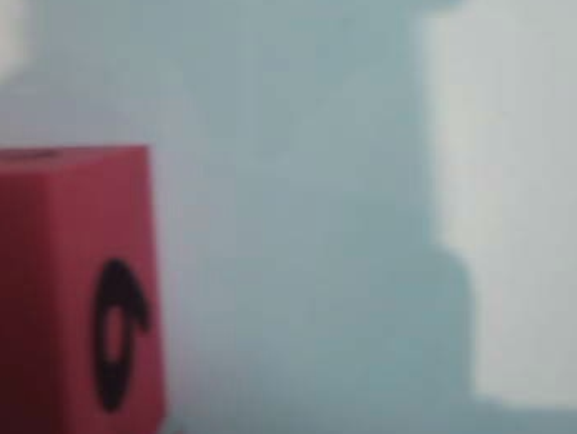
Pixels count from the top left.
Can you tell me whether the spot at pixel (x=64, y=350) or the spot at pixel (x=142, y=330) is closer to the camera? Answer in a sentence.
From the camera's viewpoint, the closer of the spot at pixel (x=64, y=350) and the spot at pixel (x=142, y=330) is the spot at pixel (x=64, y=350).
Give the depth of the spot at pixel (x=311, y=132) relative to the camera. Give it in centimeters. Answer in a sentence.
The spot at pixel (x=311, y=132) lies at roughly 13.1 cm from the camera.
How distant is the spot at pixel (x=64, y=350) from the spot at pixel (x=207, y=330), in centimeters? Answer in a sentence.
The segment joining the spot at pixel (x=207, y=330) and the spot at pixel (x=64, y=350) has a length of 5.2 cm.
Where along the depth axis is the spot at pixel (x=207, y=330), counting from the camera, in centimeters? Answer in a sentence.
The camera sees the spot at pixel (x=207, y=330) at a depth of 13.7 cm.
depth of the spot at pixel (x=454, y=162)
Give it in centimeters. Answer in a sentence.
The camera sees the spot at pixel (x=454, y=162) at a depth of 13.2 cm.
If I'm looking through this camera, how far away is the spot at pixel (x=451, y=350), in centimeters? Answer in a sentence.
The z-distance from the camera to the spot at pixel (x=451, y=350) is 13.8 cm.
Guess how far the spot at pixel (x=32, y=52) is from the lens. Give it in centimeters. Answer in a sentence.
The camera's distance to the spot at pixel (x=32, y=52) comes out to 12.9 cm.
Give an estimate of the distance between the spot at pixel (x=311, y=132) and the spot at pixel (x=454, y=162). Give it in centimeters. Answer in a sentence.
In the real scene, the spot at pixel (x=311, y=132) and the spot at pixel (x=454, y=162) are separated by 2.5 cm, point to point.
